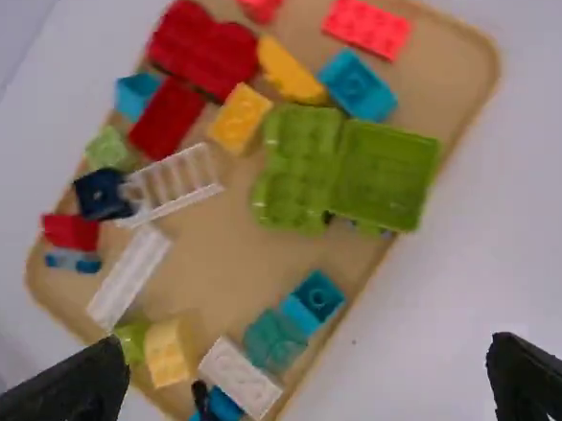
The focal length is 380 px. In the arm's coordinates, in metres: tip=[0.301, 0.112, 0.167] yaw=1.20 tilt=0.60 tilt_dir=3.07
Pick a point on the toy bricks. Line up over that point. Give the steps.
Toy bricks: at (303, 168)
Going straight down, the gripper lands at: (359, 293)
Offset right in the picture: about -0.037 m
Offset up in the picture: about 0.093 m
Picture right, in the arm's axes = (cos(yaw), sin(yaw)) = (cos(1.20), sin(1.20)) = (0.362, 0.932)
Picture up, in the arm's axes = (-sin(yaw), cos(yaw)) = (-0.932, 0.362)
Move = offset right * picture right + offset up * picture up = -0.037 * (0.362, 0.932) + 0.093 * (-0.932, 0.362) = (-0.100, -0.001) m
Target = tip + move = (0.301, 0.112) + (-0.100, -0.001) = (0.201, 0.111) m
Length of the move = sqrt((-0.100)^2 + (-0.001)^2) = 0.100 m
Lined up before moving (within 0.02 m)? 0.100 >= 0.02, so no
